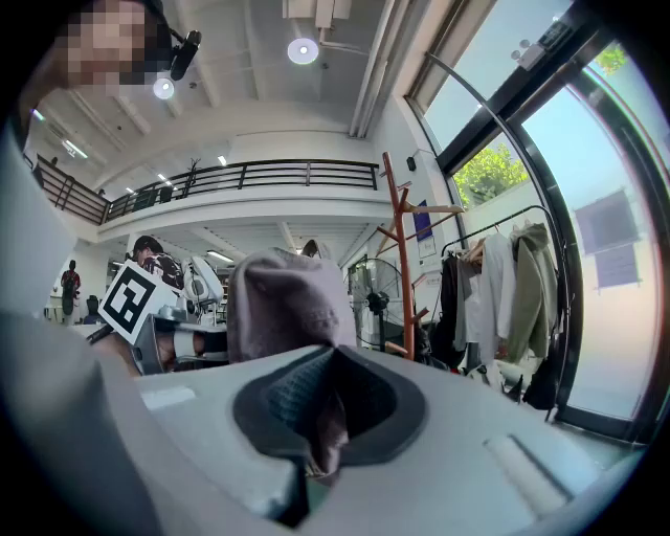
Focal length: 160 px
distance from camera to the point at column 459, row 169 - 135.3cm
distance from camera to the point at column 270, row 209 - 224.0cm
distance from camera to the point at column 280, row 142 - 273.4cm
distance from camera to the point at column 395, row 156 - 212.3cm
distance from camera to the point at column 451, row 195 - 146.0cm
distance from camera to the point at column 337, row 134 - 293.2cm
